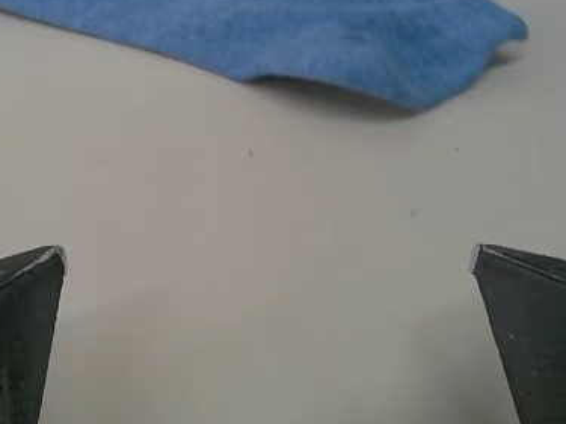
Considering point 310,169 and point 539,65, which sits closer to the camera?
point 310,169

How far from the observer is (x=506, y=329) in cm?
9.5

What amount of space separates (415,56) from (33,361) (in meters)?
0.14

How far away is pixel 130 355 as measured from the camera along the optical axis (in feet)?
0.33

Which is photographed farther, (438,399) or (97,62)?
(97,62)

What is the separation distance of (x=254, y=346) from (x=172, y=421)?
0.067ft

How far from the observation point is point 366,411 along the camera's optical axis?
101mm

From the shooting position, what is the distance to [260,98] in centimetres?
16.5

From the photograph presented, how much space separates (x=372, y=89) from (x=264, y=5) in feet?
0.17

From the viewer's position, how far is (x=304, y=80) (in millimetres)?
172

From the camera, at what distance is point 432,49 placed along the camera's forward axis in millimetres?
177

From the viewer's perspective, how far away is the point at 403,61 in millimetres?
171

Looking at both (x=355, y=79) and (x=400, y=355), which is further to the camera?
(x=355, y=79)

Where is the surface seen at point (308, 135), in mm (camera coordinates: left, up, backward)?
(-6, 20, -155)

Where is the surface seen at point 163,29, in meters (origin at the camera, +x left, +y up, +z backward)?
(0.037, 0.056, -0.181)

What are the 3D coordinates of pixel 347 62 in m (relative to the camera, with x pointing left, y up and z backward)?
(-0.016, 0.039, -0.157)

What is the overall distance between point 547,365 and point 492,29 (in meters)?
0.13

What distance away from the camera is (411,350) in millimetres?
109

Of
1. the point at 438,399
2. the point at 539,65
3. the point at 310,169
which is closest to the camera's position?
the point at 438,399

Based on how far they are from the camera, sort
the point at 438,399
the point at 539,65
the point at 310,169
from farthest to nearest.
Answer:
the point at 539,65
the point at 310,169
the point at 438,399

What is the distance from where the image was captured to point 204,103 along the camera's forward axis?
0.16 metres

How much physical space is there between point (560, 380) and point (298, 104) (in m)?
0.10

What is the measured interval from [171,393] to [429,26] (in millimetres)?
135
